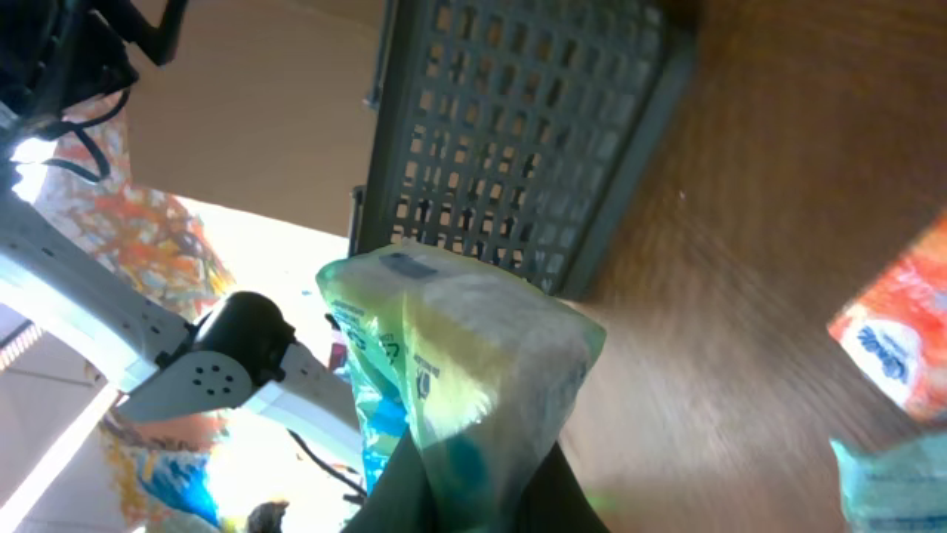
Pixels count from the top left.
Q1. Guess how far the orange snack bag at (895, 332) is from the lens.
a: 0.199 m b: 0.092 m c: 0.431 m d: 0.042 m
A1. a

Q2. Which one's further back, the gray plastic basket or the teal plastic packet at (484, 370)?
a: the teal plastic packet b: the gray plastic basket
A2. b

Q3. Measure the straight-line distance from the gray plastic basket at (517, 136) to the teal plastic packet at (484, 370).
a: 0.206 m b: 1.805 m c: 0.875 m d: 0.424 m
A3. d

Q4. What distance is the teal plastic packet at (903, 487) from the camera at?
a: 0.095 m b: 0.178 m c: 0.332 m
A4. b

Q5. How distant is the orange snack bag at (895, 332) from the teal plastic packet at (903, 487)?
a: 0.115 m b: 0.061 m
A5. b

